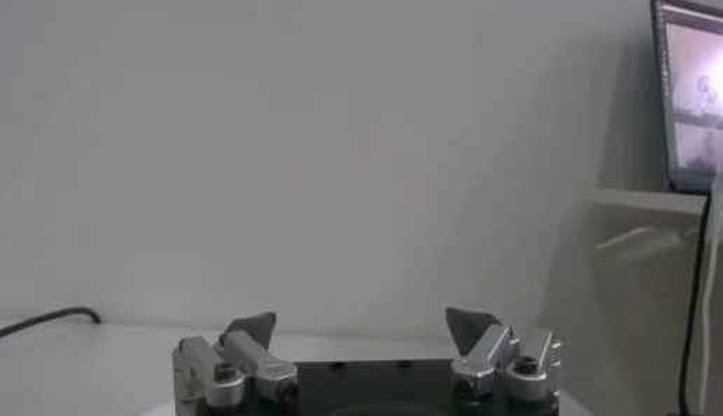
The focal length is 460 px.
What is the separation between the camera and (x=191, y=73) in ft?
1.701

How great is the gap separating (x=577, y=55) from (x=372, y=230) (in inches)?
14.63

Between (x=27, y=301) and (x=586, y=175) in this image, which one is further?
(x=586, y=175)

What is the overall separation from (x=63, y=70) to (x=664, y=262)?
2.759ft

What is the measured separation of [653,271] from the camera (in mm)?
703

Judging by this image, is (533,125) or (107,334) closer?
(107,334)

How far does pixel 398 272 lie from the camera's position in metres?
0.607

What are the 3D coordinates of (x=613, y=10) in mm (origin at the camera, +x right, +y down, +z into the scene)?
(346, -271, 646)

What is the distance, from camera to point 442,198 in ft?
2.008

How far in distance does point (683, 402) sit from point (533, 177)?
1.039ft

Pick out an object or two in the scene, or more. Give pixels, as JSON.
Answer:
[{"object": "cable", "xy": [695, 293]}]

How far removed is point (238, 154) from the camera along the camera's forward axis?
54.2cm

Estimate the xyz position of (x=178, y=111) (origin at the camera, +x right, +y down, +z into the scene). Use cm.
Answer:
(-20.7, -10.9, 52.0)

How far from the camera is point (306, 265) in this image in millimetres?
576

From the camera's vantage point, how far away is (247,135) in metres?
0.542

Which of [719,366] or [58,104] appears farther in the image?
[719,366]

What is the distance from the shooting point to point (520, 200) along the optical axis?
0.642 m

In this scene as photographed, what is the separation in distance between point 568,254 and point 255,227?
1.456ft
